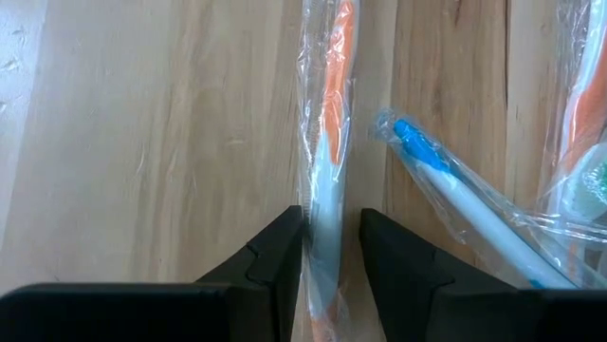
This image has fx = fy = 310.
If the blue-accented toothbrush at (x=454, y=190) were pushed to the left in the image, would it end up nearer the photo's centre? yes
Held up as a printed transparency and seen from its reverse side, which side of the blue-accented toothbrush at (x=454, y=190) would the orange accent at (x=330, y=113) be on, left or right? right
